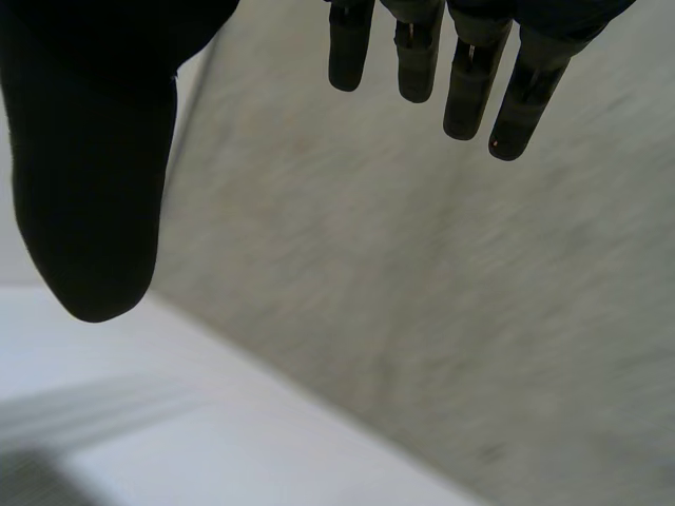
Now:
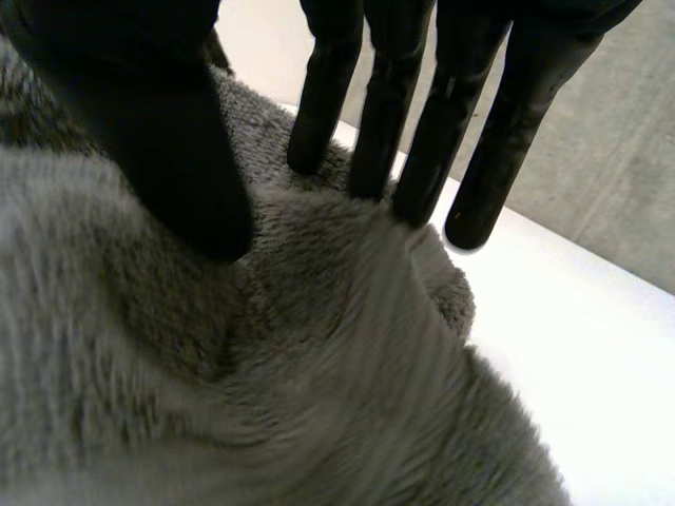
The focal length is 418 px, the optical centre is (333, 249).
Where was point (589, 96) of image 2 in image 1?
[364, 296]
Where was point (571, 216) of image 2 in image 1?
[363, 388]
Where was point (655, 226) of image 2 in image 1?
[416, 397]
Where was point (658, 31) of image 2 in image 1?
[399, 258]
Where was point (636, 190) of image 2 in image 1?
[402, 369]
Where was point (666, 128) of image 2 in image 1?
[413, 325]
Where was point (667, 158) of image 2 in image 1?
[416, 347]
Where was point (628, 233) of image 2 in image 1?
[401, 402]
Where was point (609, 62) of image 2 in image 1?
[374, 274]
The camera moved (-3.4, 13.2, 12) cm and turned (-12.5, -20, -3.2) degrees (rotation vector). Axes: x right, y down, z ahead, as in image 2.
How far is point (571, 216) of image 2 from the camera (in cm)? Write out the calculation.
In image 1: (363, 388)
Lens distortion: small
Without the rotation = (363, 388) rotated by (12.5, 20, 3.2) degrees = (509, 305)
Shift in y = 305 − 216 = 89 px
Pixels from centre = 305 − 249 = 56 px
Depth = (focal length × move down − pixels from centre × move ahead) / shift = (418 × 13.2 − 56 × 12) / 89 = (5517.6 − 672) / 89 = 4845.6 / 89 = 54.4 cm
